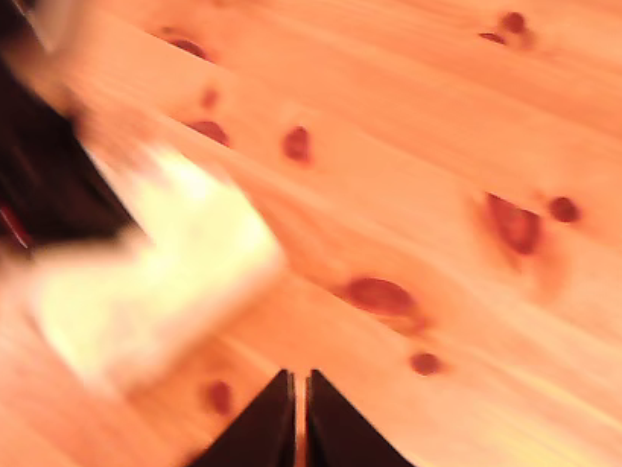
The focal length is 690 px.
(1) Tell me: the spot at pixel <193, 441> or the spot at pixel <219, 198>, which is nearer the camera?
Solution: The spot at pixel <193, 441> is the nearer one.
(2) Which is nearer in depth, the spot at pixel <400, 92> or the spot at pixel <564, 288>?
Solution: Pretty sure it's the spot at pixel <564, 288>.
(3) Who is nearer to the camera, the spot at pixel <192, 186> or the spot at pixel <379, 405>?
Solution: It looks like the spot at pixel <379, 405> is nearer.
(4) I want to know how far the spot at pixel <510, 70> is from the camera.
Solution: The spot at pixel <510, 70> sits about 411 millimetres away.
(5) If you measured straight from the spot at pixel <219, 198> to the spot at pixel <193, 441> with a ruler, what would you get?
Solution: Approximately 138 millimetres.
